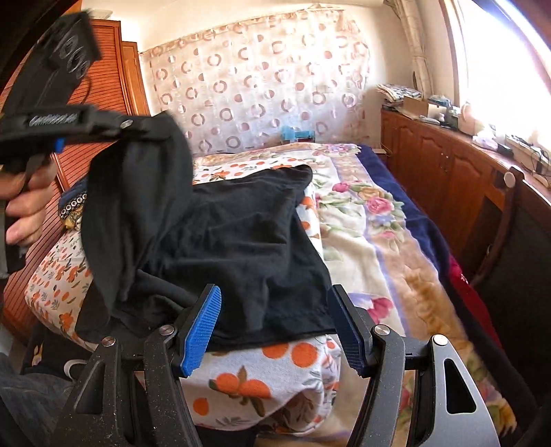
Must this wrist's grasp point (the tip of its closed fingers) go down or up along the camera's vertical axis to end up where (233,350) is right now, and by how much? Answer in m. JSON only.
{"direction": "down", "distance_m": 0.062}

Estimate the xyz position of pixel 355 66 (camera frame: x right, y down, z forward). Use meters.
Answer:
(0.759, -1.555, 1.430)

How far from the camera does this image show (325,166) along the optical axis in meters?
1.085

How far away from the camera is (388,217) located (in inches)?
27.58

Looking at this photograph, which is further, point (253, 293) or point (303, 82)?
point (303, 82)

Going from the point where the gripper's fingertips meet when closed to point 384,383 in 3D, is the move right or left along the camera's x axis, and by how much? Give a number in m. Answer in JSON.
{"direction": "right", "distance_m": 0.033}

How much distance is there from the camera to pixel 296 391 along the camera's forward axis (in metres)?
0.131

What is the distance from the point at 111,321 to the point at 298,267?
23.1 cm

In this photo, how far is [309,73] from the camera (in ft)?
5.097

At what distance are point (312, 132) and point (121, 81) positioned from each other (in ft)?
5.524

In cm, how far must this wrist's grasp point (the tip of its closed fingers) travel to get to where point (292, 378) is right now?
7.7

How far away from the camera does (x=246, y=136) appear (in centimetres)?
202.4

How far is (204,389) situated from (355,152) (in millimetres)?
1384

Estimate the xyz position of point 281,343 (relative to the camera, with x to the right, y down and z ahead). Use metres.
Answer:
(0.007, 0.091, 0.162)

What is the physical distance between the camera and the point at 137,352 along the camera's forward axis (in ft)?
0.199

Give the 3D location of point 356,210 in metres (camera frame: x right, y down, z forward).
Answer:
(0.308, -0.089, 0.756)

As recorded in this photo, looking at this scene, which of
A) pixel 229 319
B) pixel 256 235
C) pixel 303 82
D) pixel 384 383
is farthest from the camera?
pixel 303 82

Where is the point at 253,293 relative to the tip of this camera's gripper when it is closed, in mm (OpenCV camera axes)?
(-18, 17, 56)

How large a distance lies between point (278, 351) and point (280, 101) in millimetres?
2121

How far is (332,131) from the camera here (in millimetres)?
1863

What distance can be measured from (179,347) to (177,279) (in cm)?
16.1

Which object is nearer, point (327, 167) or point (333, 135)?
point (327, 167)

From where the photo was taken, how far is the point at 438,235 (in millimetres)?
591

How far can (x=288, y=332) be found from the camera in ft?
0.542

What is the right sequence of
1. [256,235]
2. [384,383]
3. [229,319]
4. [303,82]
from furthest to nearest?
[303,82], [256,235], [229,319], [384,383]

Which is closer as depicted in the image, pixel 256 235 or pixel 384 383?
pixel 384 383

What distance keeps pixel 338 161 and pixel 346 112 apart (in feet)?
3.345
